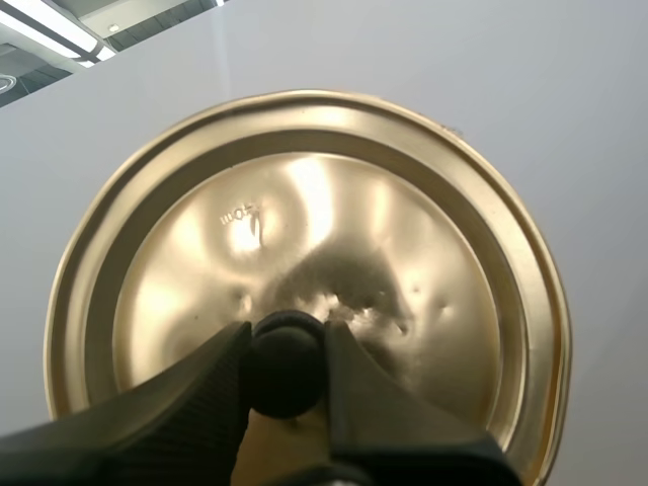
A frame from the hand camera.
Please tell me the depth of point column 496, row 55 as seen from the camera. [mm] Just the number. 403
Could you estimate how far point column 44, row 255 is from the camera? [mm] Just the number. 420
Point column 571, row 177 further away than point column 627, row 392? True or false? False.
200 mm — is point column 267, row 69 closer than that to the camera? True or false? False.
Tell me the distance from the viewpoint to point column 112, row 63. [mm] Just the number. 444
